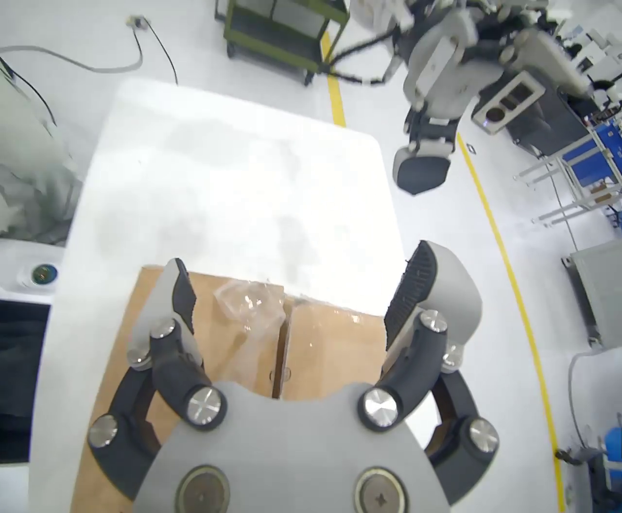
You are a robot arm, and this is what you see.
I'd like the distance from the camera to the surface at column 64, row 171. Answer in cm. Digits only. 57
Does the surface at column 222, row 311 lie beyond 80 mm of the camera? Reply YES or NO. YES
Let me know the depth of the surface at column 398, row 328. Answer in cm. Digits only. 9
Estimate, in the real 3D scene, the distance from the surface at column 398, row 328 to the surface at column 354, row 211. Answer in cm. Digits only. 43
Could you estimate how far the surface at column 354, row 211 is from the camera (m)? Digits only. 0.49
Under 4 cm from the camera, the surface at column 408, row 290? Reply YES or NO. NO
